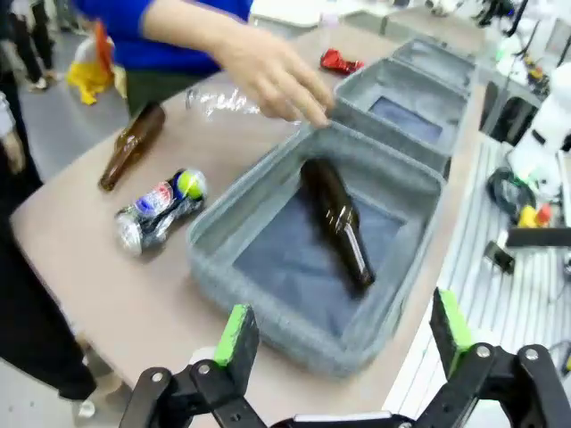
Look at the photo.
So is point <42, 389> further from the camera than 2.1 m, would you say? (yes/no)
no
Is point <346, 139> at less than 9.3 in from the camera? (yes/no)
no
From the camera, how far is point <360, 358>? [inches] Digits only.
10.8
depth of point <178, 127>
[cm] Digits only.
56.3
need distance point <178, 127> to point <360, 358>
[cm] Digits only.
49.4
